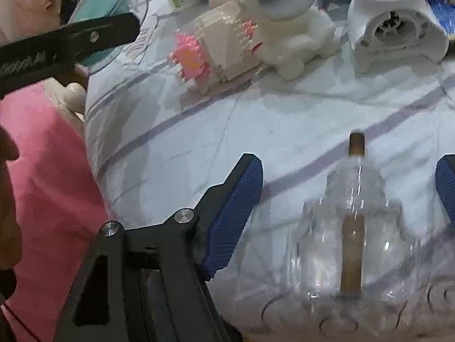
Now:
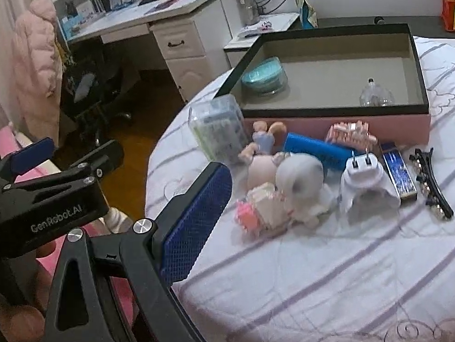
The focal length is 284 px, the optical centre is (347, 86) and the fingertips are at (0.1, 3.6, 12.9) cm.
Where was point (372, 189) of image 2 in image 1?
[402, 13]
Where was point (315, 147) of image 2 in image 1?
out of view
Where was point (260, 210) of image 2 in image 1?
[208, 41]
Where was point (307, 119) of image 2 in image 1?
out of view
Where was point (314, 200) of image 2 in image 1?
[299, 26]
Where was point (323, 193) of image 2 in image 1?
[317, 19]
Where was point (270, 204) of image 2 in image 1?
[226, 32]
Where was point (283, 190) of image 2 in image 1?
out of view
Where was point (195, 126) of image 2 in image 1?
out of view
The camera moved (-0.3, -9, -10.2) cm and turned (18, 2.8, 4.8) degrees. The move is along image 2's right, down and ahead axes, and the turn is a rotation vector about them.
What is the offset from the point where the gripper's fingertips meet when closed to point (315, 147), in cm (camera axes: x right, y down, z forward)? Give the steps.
In image 1: out of view, so can't triangulate
Depth by eye: about 29.2 cm
Right of the camera: about -3.4 cm
Down from the camera: about 6.4 cm
From the fingertips = (right, down, depth) - fingertips = (-3.4, 6.4, 29.2) - (0.1, 3.6, 12.9) = (-3.5, 2.8, 16.3) cm
Would closing now pinch that exact spot? no
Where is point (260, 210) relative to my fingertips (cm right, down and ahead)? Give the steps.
In image 1: (208, 41)
Lens distortion: large, but it has little effect on this depth
Corrected for the turn = (208, 41) rotated by (-18, -2.8, -4.8) degrees = (190, 144)
Parallax in x = 190 - 260 = -70 px
Pixels from centre = 190 - 347 = -157 px
Depth = (focal length * move right - pixels from centre * move ahead) / parallax = (284 * (-0.3) - (-157) * (-10.2)) / (-70) = (-85.2 - 1601.4) / (-70) = -1686.6 / (-70) = 24.1 cm
Right of the camera: about -8.2 cm
Down from the camera: about 11.7 cm
From the fingertips = (right, down, depth) - fingertips = (-8.2, 11.7, 24.1) - (0.1, 3.6, 12.9) = (-8.3, 8.1, 11.2) cm
Would closing now pinch that exact spot? no
